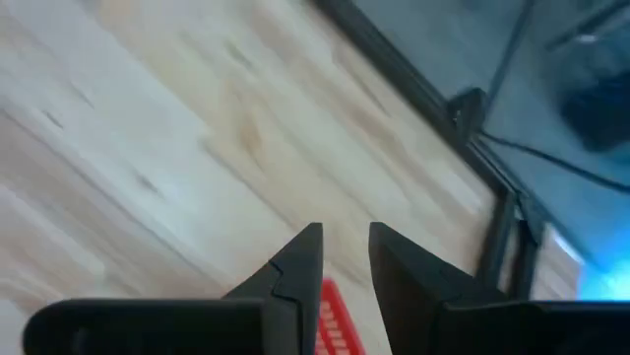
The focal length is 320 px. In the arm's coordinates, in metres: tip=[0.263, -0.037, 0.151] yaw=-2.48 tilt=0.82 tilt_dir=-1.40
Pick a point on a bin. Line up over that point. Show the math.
Bin: at (335, 330)
Spot straight below the gripper: (230, 267)
Gap right in the picture ≈ 0.070 m
Gap up in the picture ≈ -0.045 m
Picture right, in the arm's axes = (cos(yaw), sin(yaw)) = (cos(-2.48), sin(-2.48)) = (-0.789, -0.614)
Picture up, in the arm's axes = (-sin(yaw), cos(yaw)) = (0.614, -0.789)
Move = gap right × picture right + gap up × picture up = 0.070 × (-0.789, -0.614) + (-0.045) × (0.614, -0.789) = (-0.083, -0.007) m
Target = tip + move = (0.263, -0.037) + (-0.083, -0.007) = (0.180, -0.044) m
Distance to move = √((-0.083)² + (-0.007)²) = 0.083 m
Lined up before moving (within 0.02 m)? 0.083 ≥ 0.02, so no
